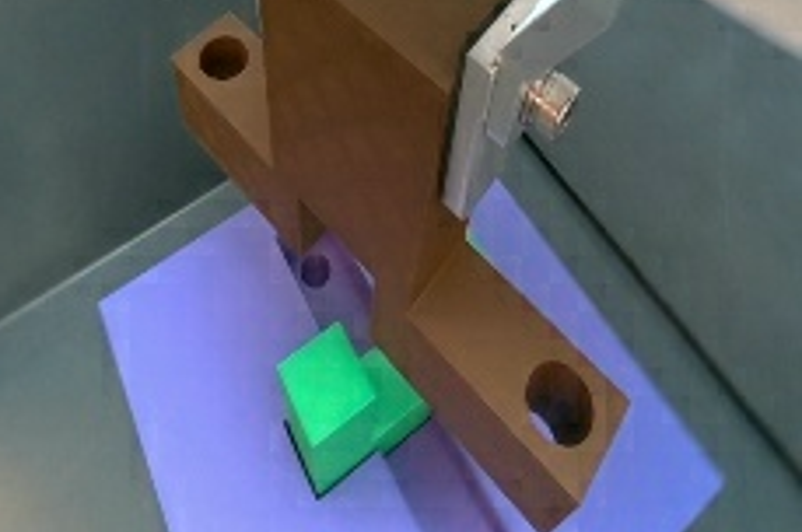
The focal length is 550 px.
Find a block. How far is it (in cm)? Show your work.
Pixel: (330, 400)
Edges: (300, 350), (356, 463)
Apparent size = √((356 - 300)² + (463 - 350)²) = 126 px
Actual size ≈ 5.3 cm
Distance = focal length × actual size / apparent size = 550 × 5.3 / 126 = 23.1 cm
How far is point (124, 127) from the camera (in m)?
0.348
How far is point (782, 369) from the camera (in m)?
0.311
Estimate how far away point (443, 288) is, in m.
0.170
